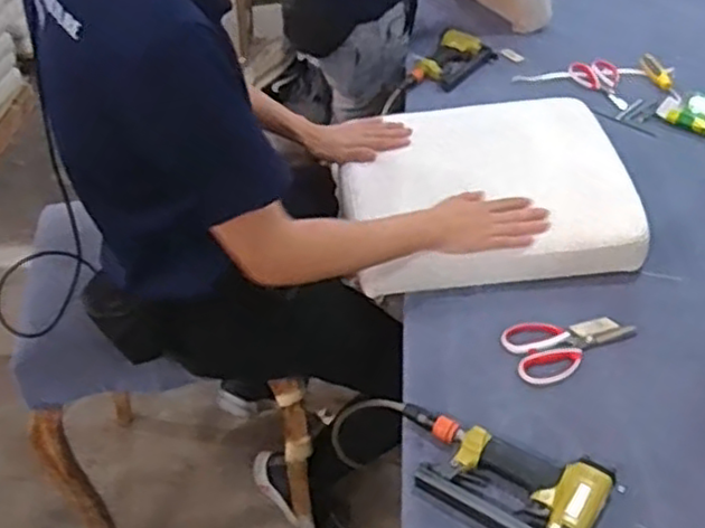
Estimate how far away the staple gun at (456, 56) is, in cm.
172.3
